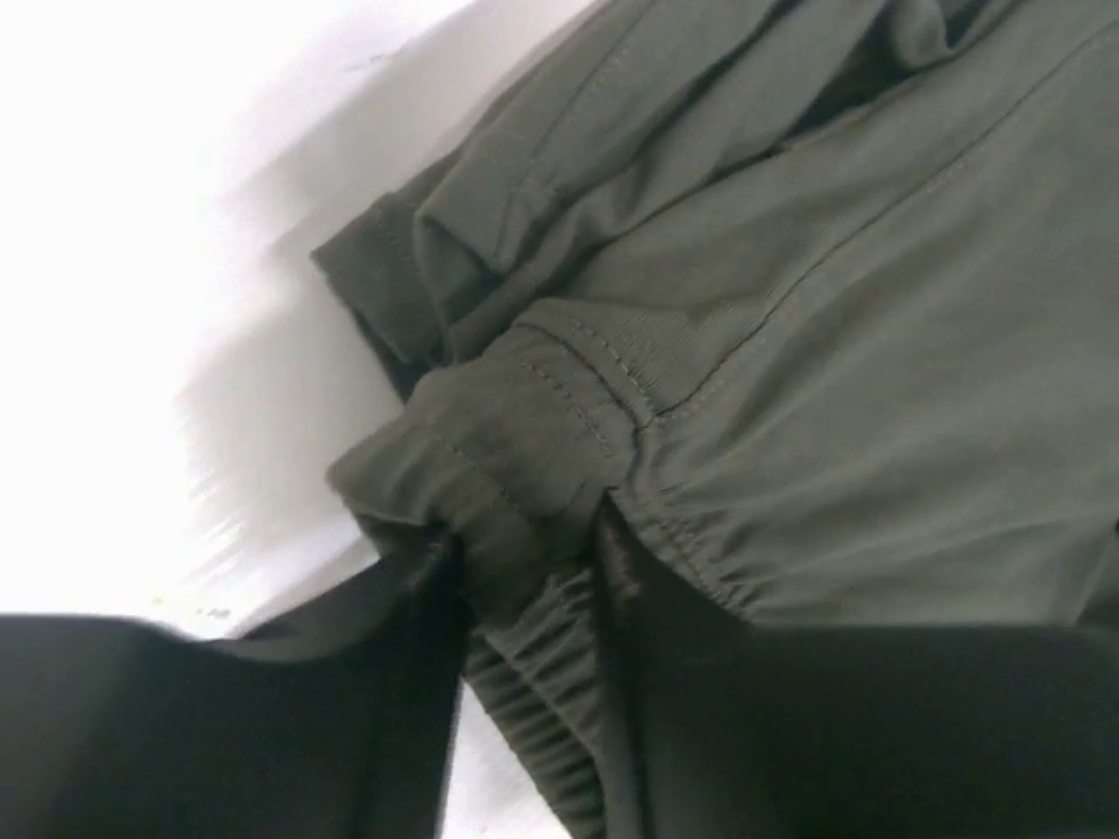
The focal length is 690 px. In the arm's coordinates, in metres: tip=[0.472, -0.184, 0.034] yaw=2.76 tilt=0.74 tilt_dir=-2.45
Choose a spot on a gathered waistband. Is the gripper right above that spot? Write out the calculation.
Gathered waistband: at (525, 436)
Spot straight below the gripper: (531, 502)
Error right in the picture: about -0.009 m
Error up in the picture: about 0.021 m
Picture right, in the arm's axes = (cos(yaw), sin(yaw)) = (cos(2.76), sin(2.76)) = (-0.928, 0.372)
Picture up, in the arm's axes = (-sin(yaw), cos(yaw)) = (-0.372, -0.928)
Move = error right * picture right + error up * picture up = -0.009 * (-0.928, 0.372) + 0.021 * (-0.372, -0.928) = (0.001, -0.023) m
Goal = tip + move = (0.472, -0.184) + (0.001, -0.023) = (0.473, -0.207) m
Distance to move = sqrt(0.001^2 + (-0.023)^2) = 0.023 m
Lined up (within 0.02 m)? 0.023 >= 0.02, so no
